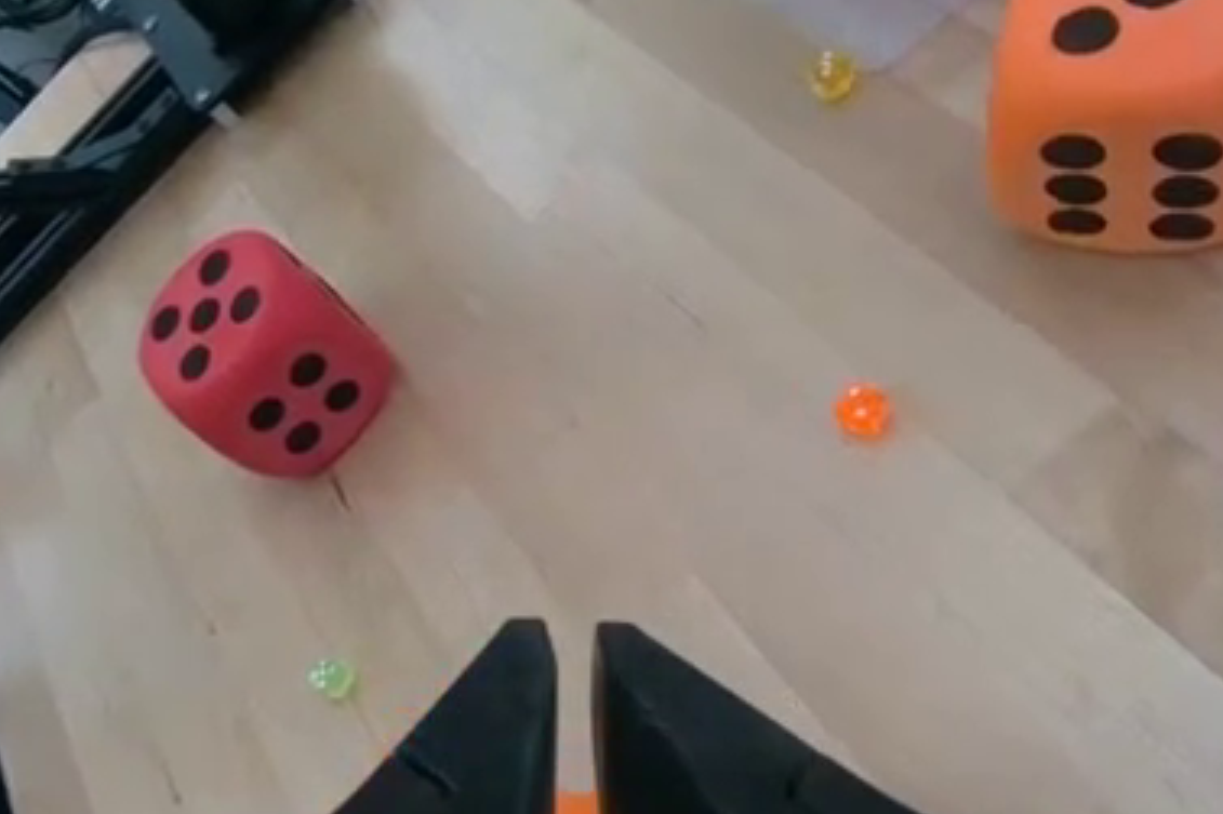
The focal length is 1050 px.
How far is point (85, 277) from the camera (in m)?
0.65
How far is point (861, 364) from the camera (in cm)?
37.8
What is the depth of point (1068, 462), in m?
0.33
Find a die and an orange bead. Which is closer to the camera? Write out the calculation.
Die: pixel (267, 364), depth ≈ 43.2 cm
Orange bead: pixel (864, 407), depth ≈ 36.4 cm
Compare the depths: 36.4 < 43.2
Closer: orange bead
